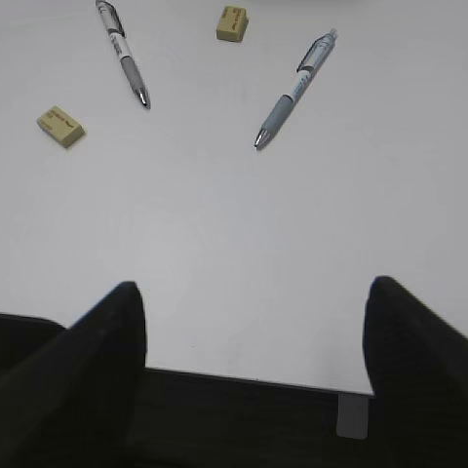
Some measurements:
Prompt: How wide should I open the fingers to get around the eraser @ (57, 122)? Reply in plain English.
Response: Best guess: 21 millimetres.

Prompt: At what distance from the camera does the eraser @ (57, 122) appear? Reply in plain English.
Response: About 388 millimetres from the camera.

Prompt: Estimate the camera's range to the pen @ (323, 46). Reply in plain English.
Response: About 426 millimetres.

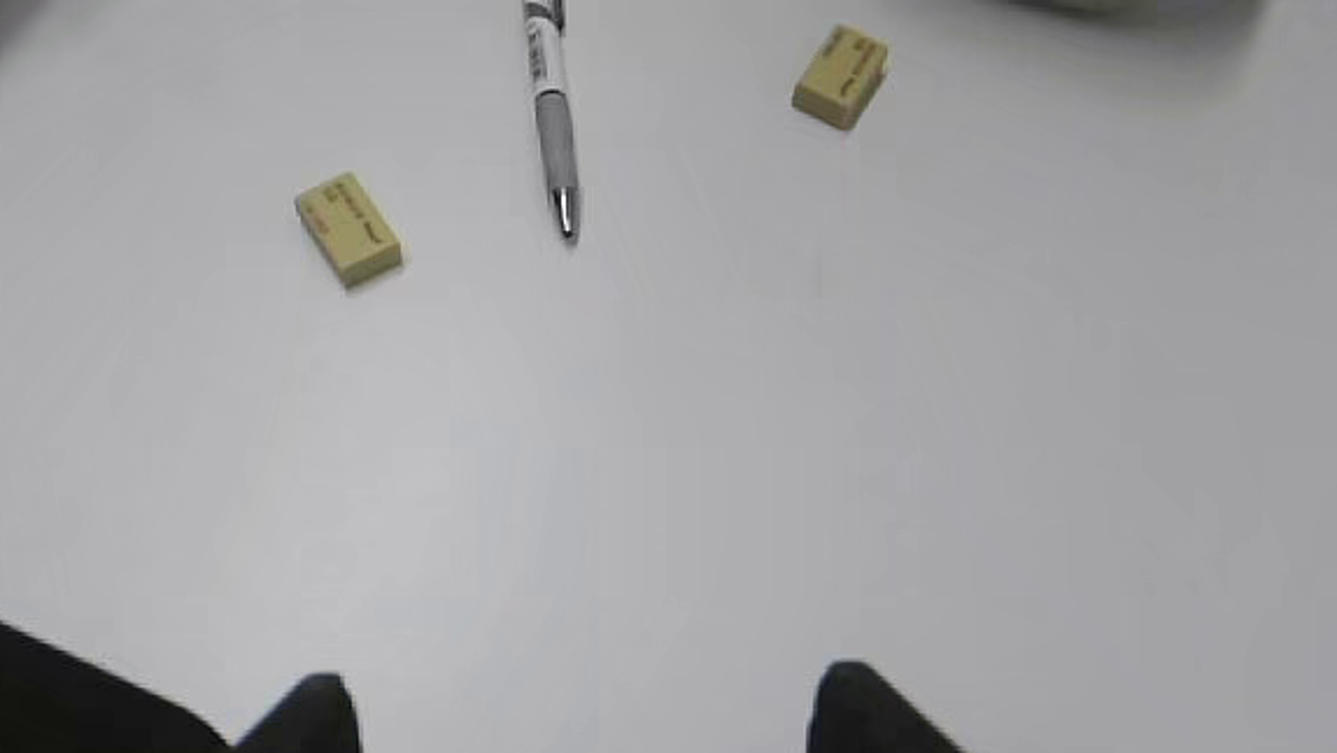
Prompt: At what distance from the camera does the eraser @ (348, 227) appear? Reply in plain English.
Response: About 362 millimetres from the camera.

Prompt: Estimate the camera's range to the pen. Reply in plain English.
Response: About 384 millimetres.

